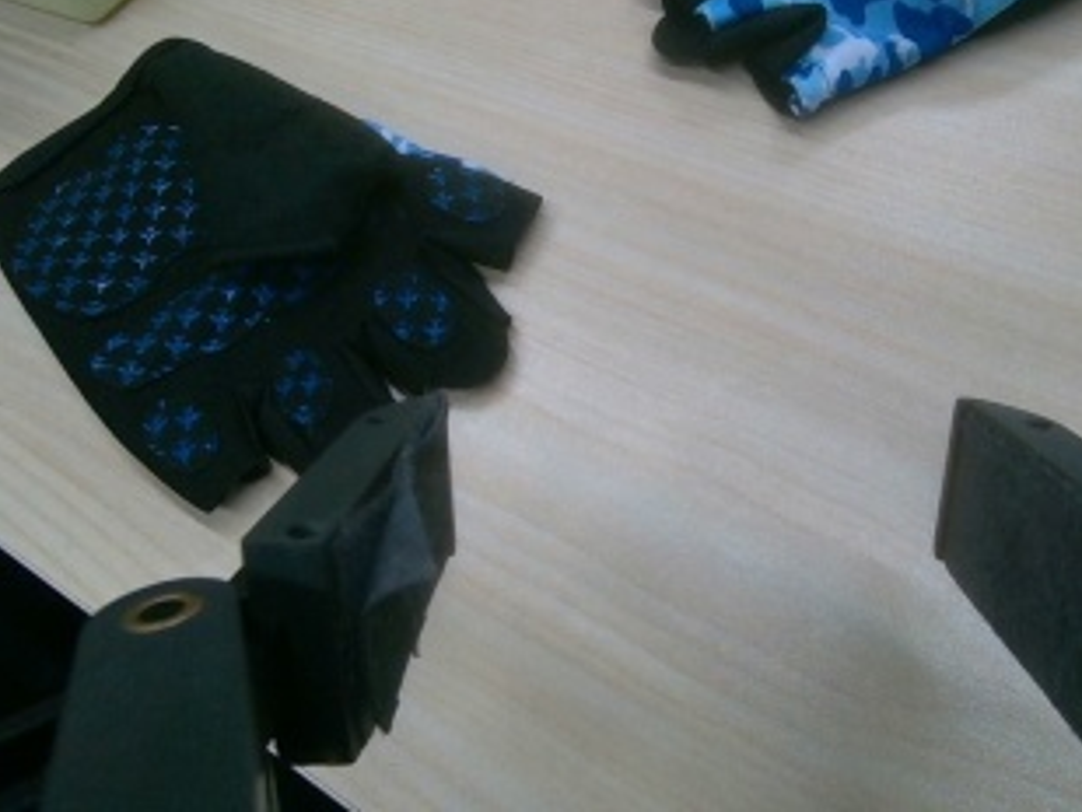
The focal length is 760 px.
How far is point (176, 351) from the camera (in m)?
0.15
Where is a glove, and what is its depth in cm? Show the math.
Pixel: (236, 246)
Edges: (91, 400), (400, 147)
Apparent size = √((400 − 91)² + (400 − 147)²) = 399 px
True size ≈ 8.1 cm
Distance = focal length × true size / apparent size = 760 × 8.1 / 399 = 15.4 cm
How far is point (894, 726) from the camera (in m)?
0.12
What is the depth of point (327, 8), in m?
0.21
